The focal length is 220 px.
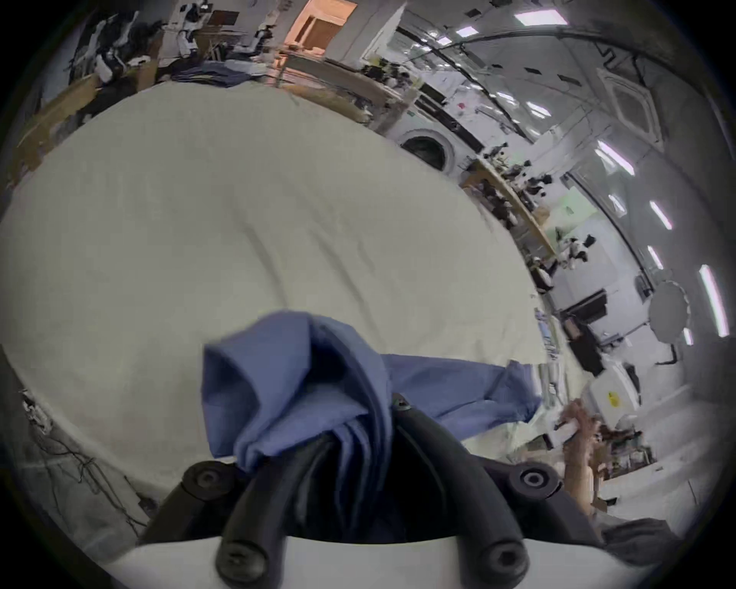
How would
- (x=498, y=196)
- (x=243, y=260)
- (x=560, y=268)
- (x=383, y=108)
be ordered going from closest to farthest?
(x=243, y=260)
(x=383, y=108)
(x=560, y=268)
(x=498, y=196)

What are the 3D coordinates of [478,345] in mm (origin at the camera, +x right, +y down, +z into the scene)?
(232, 106, 414)

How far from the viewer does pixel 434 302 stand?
0.391 meters

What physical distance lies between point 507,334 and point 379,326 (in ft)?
1.428

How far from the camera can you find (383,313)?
313 mm

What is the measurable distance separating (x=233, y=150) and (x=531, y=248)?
5783 millimetres

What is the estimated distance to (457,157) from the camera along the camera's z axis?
1.222m

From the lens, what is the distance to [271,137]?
1.234 ft

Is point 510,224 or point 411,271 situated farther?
point 510,224

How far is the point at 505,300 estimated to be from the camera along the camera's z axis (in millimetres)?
617

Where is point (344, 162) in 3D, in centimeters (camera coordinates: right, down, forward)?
(-5.8, -33.0, 47.6)

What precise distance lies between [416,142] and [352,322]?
1.419 meters

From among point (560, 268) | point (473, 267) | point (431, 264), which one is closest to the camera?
point (431, 264)

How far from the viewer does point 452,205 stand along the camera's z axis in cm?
75.0

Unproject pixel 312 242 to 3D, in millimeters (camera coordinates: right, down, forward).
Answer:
(-80, -75, 302)

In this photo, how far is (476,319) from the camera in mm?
454

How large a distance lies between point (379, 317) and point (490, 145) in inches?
315.69

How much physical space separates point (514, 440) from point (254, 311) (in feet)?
1.910

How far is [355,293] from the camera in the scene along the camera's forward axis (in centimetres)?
30.2

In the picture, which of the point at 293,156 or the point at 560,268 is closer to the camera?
the point at 293,156

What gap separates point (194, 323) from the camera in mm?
174

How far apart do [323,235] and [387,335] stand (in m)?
0.176
